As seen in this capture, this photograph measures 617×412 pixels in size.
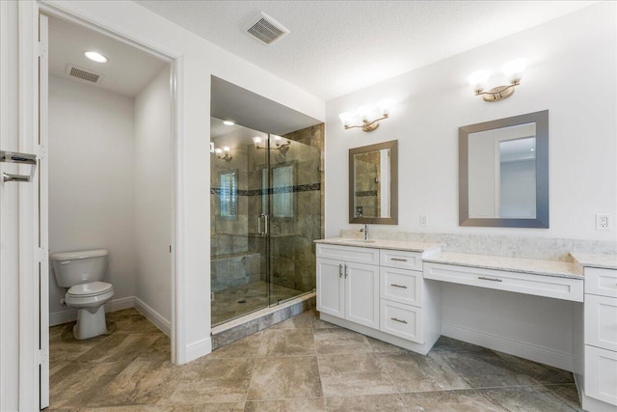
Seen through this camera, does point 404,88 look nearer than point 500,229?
No

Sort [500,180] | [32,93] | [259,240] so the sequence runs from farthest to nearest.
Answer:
[259,240] > [500,180] > [32,93]

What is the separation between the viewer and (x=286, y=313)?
9.29 feet

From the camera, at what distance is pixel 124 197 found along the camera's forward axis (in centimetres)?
310

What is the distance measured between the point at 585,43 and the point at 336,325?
3005 millimetres

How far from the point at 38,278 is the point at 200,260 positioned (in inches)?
35.3

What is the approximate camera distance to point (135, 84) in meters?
2.78

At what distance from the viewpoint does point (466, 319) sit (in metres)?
2.31

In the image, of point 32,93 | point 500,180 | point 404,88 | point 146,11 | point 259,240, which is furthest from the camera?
point 259,240

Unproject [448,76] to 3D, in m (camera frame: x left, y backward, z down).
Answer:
(-1.31, -2.43, -1.20)

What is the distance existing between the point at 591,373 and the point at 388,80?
2750mm

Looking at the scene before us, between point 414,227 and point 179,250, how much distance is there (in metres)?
2.14

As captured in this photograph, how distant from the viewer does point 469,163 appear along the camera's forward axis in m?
2.29

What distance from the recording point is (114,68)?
2445 mm

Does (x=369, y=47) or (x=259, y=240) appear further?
(x=259, y=240)

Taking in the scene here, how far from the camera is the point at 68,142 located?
275 centimetres

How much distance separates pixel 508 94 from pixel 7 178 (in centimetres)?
326

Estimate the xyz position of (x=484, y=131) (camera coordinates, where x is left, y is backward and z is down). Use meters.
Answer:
(-1.50, -2.23, -0.63)

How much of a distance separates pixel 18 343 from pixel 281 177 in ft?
8.41

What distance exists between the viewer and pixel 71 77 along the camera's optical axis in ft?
8.79

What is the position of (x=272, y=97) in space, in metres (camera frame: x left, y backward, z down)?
(0.38, -2.71, -1.12)

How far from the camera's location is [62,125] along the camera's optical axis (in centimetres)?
271

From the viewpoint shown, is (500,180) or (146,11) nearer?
(146,11)
